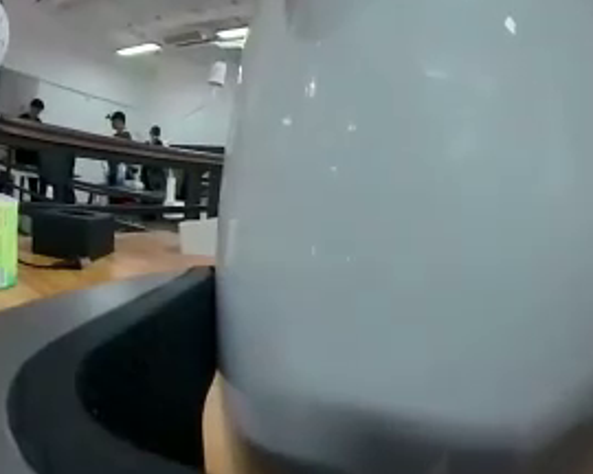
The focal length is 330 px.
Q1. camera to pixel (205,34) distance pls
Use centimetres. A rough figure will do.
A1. 475 centimetres

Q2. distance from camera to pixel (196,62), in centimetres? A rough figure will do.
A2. 535 centimetres

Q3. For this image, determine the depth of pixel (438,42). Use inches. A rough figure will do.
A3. 2 inches

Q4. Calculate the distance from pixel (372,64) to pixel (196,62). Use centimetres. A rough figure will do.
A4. 624 centimetres

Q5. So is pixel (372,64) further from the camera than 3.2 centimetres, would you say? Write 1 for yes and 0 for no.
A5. 1

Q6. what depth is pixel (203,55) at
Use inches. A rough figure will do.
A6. 208 inches

